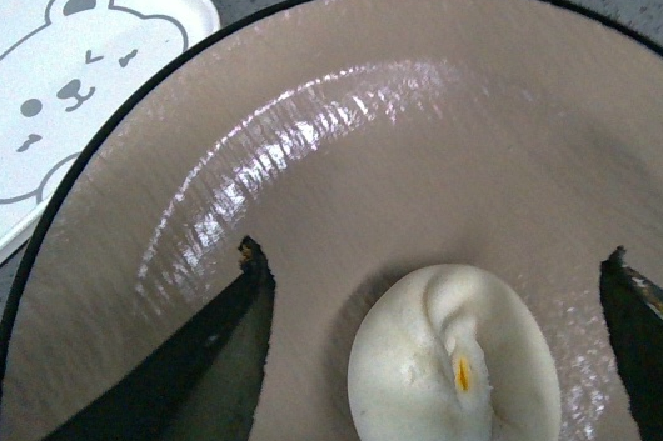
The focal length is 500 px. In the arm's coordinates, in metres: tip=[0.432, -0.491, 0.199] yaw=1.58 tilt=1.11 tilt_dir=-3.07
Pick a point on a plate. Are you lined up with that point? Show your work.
Plate: pixel (385, 128)
Where the gripper would land if it went straight down: (435, 322)
Error right in the picture ≈ -0.015 m
Error up in the picture ≈ 0.073 m
Picture right, in the arm's axes = (cos(yaw), sin(yaw)) = (cos(1.58), sin(1.58)) = (-0.009, 1.000)
Picture up, in the arm's axes = (-sin(yaw), cos(yaw)) = (-1.000, -0.009)
Move = error right × picture right + error up × picture up = -0.015 × (-0.009, 1.000) + 0.073 × (-1.000, -0.009) = (-0.073, -0.016) m
New position = tip + move = (0.432, -0.491) + (-0.073, -0.016) = (0.359, -0.507) m
Distance to move = √((-0.073)² + (-0.016)²) = 0.075 m
Lined up (within 0.02 m)? 0.075 ≥ 0.02, so no
